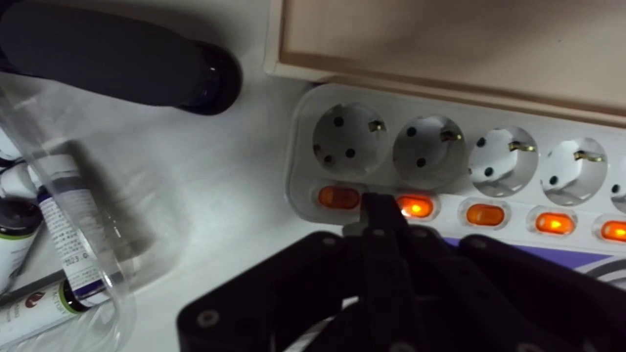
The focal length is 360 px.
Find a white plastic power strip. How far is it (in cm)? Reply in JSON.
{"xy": [542, 179], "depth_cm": 21.5}
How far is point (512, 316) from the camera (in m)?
0.079
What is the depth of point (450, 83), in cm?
21.8
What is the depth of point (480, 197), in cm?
19.8
